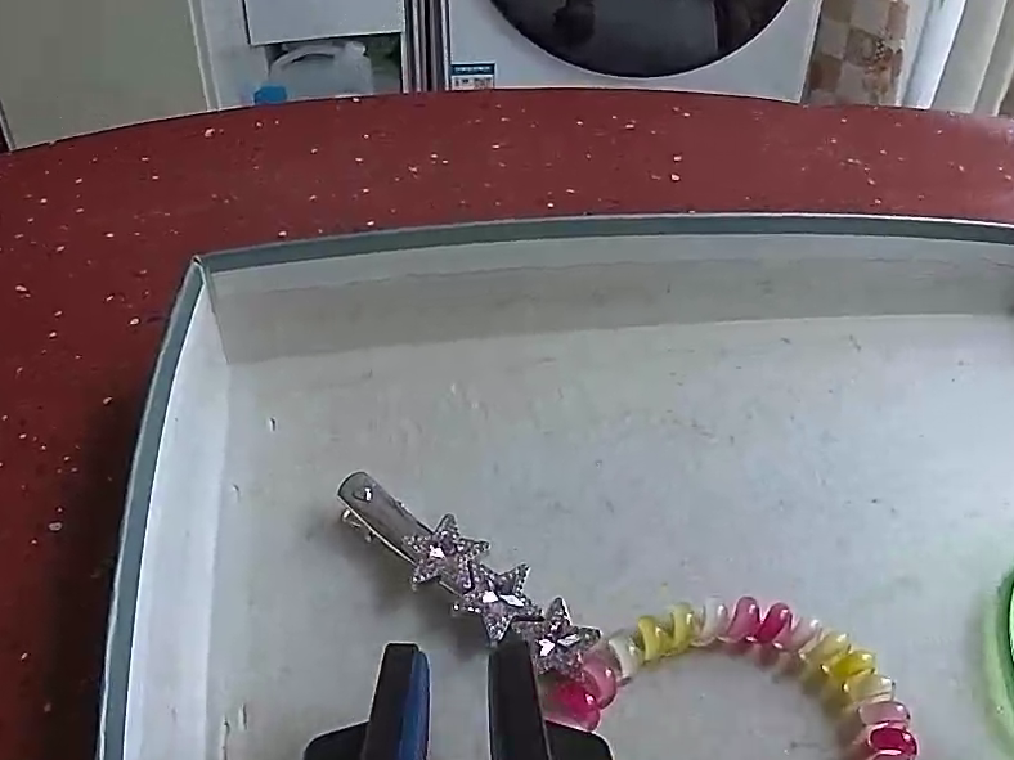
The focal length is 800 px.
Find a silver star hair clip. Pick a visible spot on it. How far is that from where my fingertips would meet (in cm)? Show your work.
Where the fingertips would meet: at (460, 669), depth: about 13.1 cm
Silver star hair clip: at (442, 556), depth: about 15.6 cm
Forward = object depth - fingertip depth = 15.6 - 13.1 = 2.5 cm
Right of the fingertips: about -0.4 cm
Down from the fingertips: about -1.6 cm
Distance = sqrt(forward^2 + right^2 + down^2) = sqrt(2.5^2 + (-0.4)^2 + (-1.6)^2) = 3.0 cm
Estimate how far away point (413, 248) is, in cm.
18.8
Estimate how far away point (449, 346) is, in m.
0.21
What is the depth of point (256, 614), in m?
0.16
